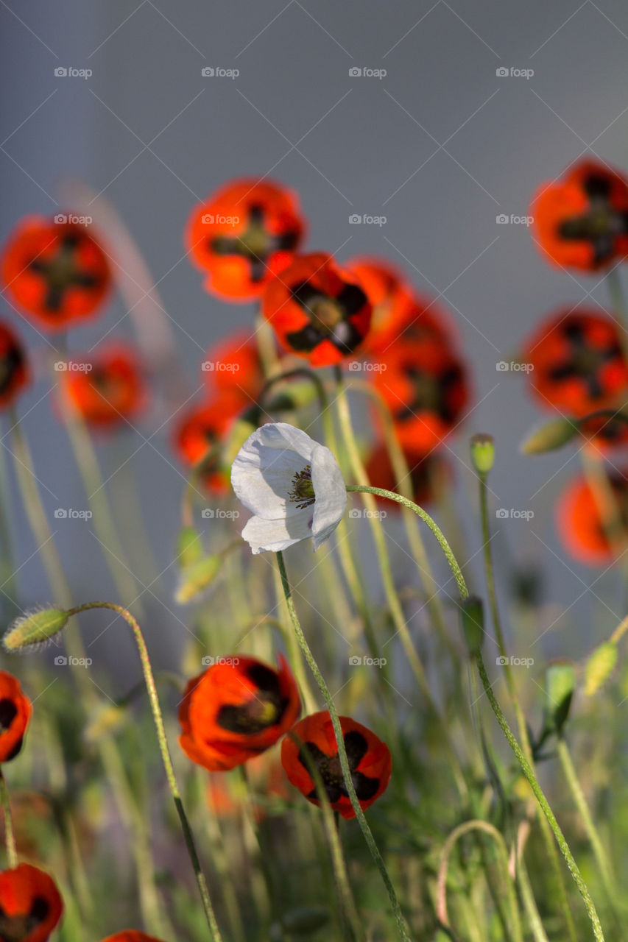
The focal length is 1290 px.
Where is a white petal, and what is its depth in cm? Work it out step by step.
Pixel: (326, 494)
Edge pixels: (315, 550), (326, 448)
Apparent span = sqrt((326 - 315)^2 + (550 - 448)^2) = 103 px
Actual span: about 4.0 cm
Depth = focal length * actual span / apparent span = 1290 * 4.0 / 103 = 50.1 cm
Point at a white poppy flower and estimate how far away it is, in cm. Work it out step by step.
Pixel: (288, 488)
Edge pixels: (269, 424), (315, 549)
Apparent span = sqrt((315 - 269)^2 + (549 - 424)^2) = 133 px
Actual span: about 5.5 cm
Depth = focal length * actual span / apparent span = 1290 * 5.5 / 133 = 53.3 cm
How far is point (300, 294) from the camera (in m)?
0.646
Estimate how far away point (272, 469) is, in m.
0.543
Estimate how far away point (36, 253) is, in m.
0.880
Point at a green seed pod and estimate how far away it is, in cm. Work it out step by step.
Pixel: (558, 695)
Edge pixels: (554, 731), (562, 661)
Apparent span = sqrt((562 - 554)^2 + (731 - 661)^2) = 70 px
Actual span: about 3.3 cm
Depth = focal length * actual span / apparent span = 1290 * 3.3 / 70 = 60.8 cm
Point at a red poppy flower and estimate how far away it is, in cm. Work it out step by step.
Pixel: (237, 712)
Edge pixels: (183, 750), (291, 673)
Apparent span = sqrt((291 - 183)^2 + (750 - 673)^2) = 133 px
Actual span: about 6.1 cm
Depth = focal length * actual span / apparent span = 1290 * 6.1 / 133 = 59.2 cm
